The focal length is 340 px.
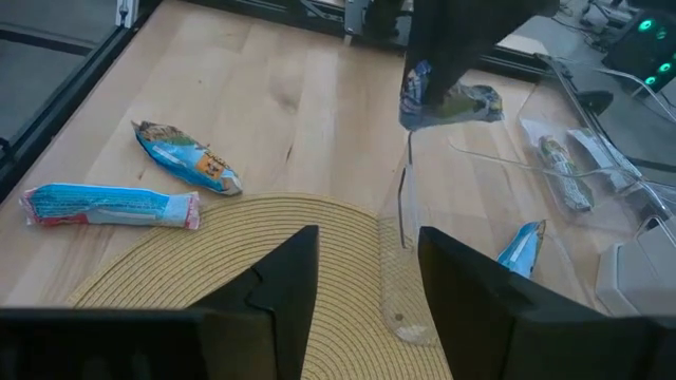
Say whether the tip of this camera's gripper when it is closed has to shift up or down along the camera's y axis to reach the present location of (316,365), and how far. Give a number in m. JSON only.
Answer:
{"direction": "down", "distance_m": 0.117}

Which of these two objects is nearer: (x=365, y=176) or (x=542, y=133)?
(x=365, y=176)

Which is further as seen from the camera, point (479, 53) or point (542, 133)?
point (542, 133)

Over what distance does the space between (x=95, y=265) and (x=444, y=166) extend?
0.383 meters

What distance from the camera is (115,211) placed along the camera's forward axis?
28.3 centimetres

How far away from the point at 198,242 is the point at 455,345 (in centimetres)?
26.5

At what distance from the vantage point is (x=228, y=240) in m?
0.308

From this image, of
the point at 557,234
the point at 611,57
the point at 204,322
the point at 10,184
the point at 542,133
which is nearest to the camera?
the point at 204,322

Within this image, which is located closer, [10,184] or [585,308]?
[585,308]

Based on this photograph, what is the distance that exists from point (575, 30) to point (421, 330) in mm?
4349

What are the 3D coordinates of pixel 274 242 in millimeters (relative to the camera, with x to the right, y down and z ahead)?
(-58, 50, 317)

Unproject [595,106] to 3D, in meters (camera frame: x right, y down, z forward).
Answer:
(0.461, -0.148, 0.600)

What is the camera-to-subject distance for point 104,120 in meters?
0.362

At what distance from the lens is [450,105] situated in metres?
0.189

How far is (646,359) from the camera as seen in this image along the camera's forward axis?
38 mm

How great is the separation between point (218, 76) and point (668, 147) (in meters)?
0.673

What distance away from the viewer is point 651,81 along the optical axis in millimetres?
2779

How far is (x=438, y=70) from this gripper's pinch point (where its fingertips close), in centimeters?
10.9

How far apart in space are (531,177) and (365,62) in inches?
11.90

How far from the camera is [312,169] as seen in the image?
38.5cm

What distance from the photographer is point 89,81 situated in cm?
39.2

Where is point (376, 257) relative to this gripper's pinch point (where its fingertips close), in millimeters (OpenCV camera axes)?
(29, 48, 223)

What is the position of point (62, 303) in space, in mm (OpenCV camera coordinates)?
(-201, 84, 248)

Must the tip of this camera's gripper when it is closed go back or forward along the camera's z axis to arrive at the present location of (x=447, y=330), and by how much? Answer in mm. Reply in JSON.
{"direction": "back", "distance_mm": 23}

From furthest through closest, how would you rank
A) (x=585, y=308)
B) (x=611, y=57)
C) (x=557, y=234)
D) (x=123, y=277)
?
1. (x=611, y=57)
2. (x=557, y=234)
3. (x=123, y=277)
4. (x=585, y=308)

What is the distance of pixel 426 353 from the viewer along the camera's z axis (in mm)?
285

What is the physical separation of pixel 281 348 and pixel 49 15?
2299 millimetres
